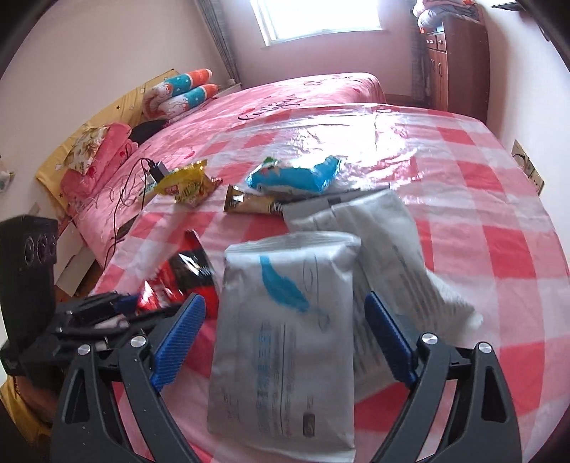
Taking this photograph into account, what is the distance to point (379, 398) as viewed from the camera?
0.09 meters

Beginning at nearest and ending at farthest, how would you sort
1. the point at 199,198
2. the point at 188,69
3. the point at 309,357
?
the point at 309,357 → the point at 199,198 → the point at 188,69

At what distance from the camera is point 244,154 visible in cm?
34.9

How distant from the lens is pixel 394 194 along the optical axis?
0.14m

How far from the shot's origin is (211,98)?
183.9 centimetres

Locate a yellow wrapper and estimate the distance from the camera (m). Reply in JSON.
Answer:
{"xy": [189, 185], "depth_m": 0.250}

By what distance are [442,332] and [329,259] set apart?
85 mm

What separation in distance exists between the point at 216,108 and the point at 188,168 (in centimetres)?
142.9

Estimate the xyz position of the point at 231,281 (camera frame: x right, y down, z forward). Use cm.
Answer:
(-3.4, 2.8, 12.8)

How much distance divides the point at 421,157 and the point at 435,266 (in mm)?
159

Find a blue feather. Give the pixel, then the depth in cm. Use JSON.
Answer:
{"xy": [281, 287], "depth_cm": 11.6}

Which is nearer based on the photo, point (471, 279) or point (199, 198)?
point (471, 279)

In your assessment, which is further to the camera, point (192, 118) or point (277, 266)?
point (192, 118)

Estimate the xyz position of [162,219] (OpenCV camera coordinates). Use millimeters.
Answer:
(-185, -25, 289)

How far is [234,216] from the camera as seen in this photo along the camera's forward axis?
23.9cm

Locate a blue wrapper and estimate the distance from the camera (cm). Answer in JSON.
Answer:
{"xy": [296, 175], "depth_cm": 20.3}

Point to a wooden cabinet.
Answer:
[460,53]

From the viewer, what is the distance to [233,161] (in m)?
0.34

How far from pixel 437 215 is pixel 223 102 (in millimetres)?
1810

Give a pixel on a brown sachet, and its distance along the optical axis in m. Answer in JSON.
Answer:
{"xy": [249, 205], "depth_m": 0.225}

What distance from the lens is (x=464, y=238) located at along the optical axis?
0.14m

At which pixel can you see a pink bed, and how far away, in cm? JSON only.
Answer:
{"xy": [285, 103], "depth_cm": 83.3}

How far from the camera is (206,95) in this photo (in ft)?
5.73
